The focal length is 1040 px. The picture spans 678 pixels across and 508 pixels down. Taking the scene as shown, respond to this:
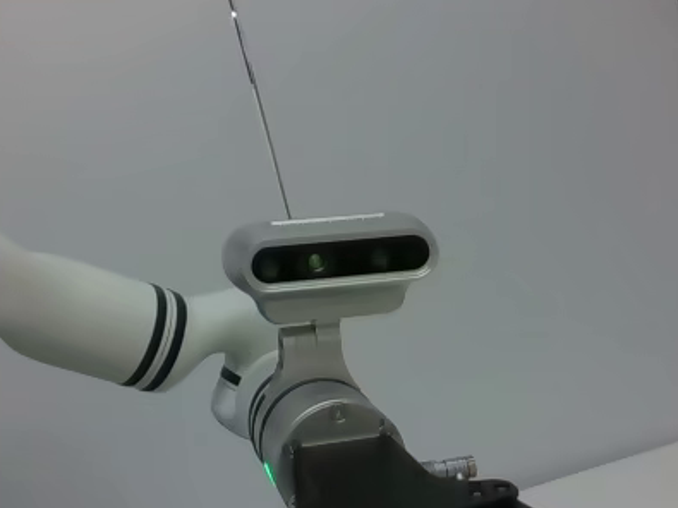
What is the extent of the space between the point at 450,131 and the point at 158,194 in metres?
0.266

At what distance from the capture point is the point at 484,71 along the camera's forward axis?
37.07 inches

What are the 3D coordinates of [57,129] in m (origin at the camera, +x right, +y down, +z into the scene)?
(-0.236, -0.104, 0.881)

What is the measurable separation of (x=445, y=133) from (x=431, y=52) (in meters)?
0.072

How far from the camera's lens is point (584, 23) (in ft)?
3.126

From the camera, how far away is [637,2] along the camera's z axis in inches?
37.71

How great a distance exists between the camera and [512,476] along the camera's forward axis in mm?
959

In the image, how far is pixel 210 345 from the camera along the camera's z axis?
626 millimetres

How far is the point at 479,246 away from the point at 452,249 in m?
0.026

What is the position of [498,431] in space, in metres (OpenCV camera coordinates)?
(0.147, 0.164, 0.955)

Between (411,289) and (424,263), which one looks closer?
(424,263)

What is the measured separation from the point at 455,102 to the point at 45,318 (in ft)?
1.601

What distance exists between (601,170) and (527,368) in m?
0.194

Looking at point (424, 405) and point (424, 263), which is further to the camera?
point (424, 405)

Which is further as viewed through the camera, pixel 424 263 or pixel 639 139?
pixel 639 139

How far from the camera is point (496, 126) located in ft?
3.099

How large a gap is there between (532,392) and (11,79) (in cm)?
53.4

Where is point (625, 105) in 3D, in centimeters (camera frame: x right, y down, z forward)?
(26.2, -13.6, 95.9)

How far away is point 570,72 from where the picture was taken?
95.2 centimetres

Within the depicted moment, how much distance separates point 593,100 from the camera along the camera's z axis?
95.5 centimetres

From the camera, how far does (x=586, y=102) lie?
3.133ft
